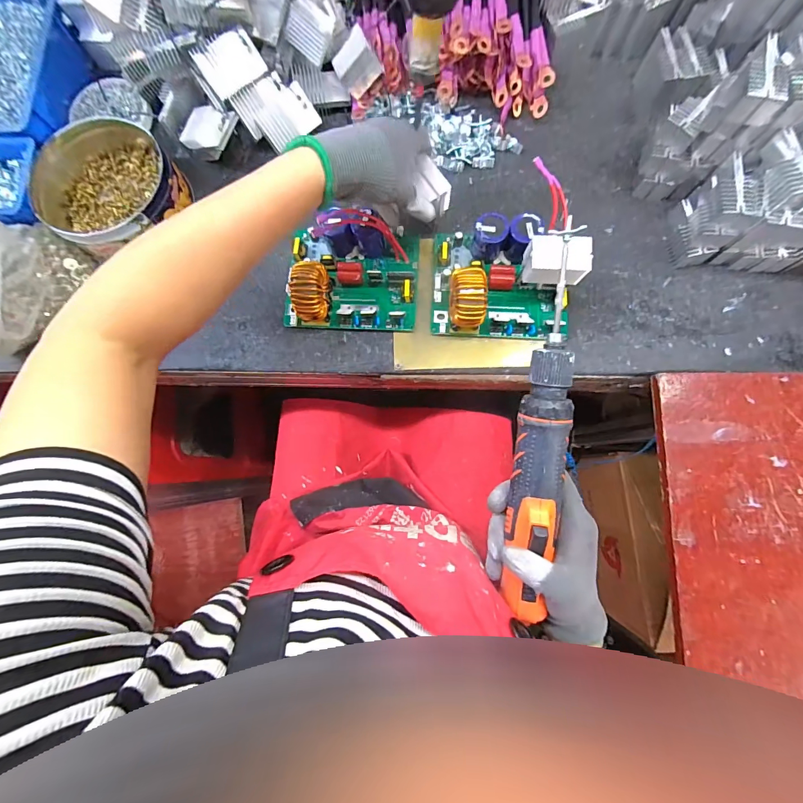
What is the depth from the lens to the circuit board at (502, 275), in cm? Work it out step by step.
Edge pixels: (434, 269), (592, 269)
Real size across the line of sight ≈ 16.5 cm
Apparent size = 592 - 434 = 158 px
Focal length ≈ 370 px
Distance = focal length × real size / apparent size = 370 × 16.5 / 158 = 38.6 cm
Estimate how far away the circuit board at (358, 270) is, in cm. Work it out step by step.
Edge pixels: (286, 277), (416, 277)
Real size across the line of sight ≈ 14.0 cm
Apparent size = 416 - 286 = 130 px
Distance = focal length × real size / apparent size = 370 × 14.0 / 130 = 39.8 cm
